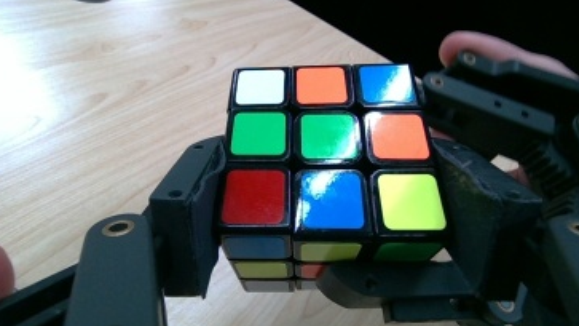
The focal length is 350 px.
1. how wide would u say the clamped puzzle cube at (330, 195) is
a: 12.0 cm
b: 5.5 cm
b
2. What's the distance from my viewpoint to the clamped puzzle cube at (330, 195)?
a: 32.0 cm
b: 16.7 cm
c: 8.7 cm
c
